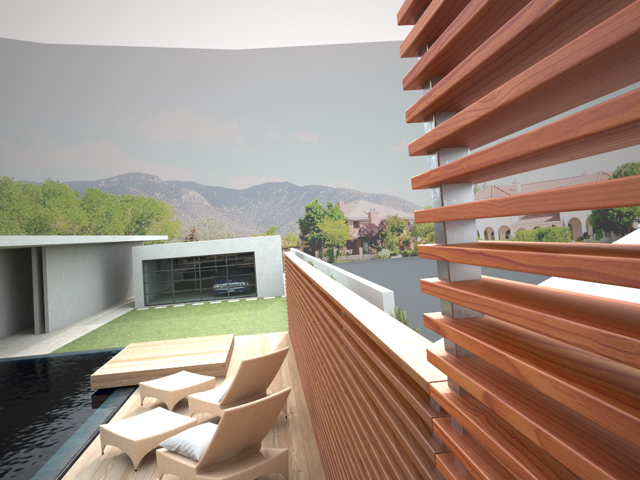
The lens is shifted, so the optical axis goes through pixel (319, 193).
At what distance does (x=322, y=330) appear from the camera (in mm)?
4132

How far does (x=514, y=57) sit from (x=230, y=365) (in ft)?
29.9

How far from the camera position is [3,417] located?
24.1 ft

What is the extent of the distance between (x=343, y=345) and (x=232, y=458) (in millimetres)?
2369

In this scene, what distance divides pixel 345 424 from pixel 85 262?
22.6 m

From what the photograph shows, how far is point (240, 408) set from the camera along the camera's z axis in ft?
14.2

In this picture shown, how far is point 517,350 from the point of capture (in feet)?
3.05

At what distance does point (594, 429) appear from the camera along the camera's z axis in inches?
31.0

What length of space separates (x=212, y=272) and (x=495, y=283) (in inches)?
995

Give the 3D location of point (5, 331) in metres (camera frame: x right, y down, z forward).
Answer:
(-10.77, 4.72, 18.91)

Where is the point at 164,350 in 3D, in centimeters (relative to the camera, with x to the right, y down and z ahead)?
(-274, 278, 976)

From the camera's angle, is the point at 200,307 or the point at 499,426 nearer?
the point at 499,426

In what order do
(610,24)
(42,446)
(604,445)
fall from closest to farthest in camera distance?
(610,24) → (604,445) → (42,446)

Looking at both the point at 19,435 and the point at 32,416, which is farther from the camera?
the point at 32,416

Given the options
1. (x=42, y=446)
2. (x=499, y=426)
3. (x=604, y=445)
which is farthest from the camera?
(x=42, y=446)

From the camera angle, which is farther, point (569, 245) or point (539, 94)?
point (569, 245)

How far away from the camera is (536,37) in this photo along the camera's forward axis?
2.66 ft

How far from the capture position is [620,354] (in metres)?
0.61

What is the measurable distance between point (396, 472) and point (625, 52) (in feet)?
5.42

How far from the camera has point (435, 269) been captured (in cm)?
3947

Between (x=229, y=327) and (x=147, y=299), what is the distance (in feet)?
31.0

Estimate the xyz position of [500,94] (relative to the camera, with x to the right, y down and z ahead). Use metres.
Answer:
(0.28, -0.16, 0.86)

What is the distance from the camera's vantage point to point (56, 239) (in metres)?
16.2
